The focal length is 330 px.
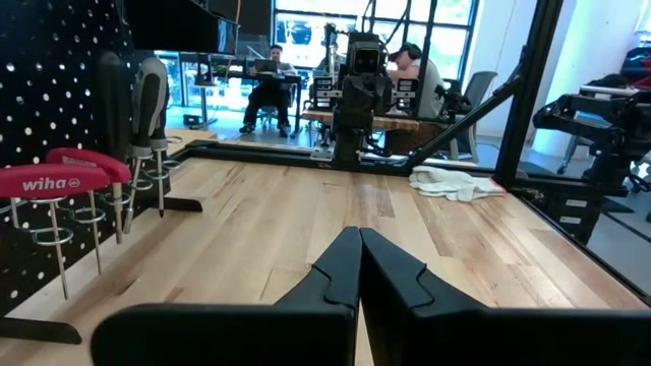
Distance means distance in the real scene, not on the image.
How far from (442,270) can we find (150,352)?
42.6cm

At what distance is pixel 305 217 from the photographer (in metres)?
0.524

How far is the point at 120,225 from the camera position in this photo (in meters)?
0.390

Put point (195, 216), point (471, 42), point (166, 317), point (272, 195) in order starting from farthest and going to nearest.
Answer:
point (471, 42), point (272, 195), point (195, 216), point (166, 317)

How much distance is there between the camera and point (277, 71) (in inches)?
145.90

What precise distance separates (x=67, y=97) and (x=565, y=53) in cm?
440.4

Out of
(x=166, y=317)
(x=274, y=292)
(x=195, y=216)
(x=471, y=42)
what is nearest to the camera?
(x=166, y=317)

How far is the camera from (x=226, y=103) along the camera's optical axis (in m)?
3.841

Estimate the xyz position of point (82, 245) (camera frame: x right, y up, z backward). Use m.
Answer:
(-0.271, -0.066, -0.360)

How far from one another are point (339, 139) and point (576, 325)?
73.8 cm

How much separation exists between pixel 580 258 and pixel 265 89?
3666mm

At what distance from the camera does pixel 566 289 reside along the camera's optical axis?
0.400m

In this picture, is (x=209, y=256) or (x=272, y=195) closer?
(x=209, y=256)

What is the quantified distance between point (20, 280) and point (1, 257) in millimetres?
31

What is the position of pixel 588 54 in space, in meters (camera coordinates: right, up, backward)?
(2.666, 1.344, -3.338)

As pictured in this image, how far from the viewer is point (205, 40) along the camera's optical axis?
44.7 centimetres

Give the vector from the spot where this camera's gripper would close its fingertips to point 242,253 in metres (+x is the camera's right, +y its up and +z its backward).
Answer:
(-0.118, -0.067, -0.305)

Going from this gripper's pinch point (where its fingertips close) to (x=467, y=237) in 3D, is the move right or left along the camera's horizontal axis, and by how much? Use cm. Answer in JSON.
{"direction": "right", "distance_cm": 20.4}

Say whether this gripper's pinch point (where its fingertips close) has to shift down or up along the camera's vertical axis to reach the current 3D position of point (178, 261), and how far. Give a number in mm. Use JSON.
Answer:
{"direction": "down", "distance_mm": 70}

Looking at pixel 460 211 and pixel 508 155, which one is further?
pixel 508 155

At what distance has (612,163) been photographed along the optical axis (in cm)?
76.2

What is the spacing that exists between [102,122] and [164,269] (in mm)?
172

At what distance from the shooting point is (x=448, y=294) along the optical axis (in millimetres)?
63

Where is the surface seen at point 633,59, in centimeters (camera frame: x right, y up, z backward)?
(305.0, 126.1, -326.6)

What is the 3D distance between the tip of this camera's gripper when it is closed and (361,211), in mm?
451

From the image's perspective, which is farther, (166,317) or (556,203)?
(556,203)

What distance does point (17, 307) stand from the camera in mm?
284
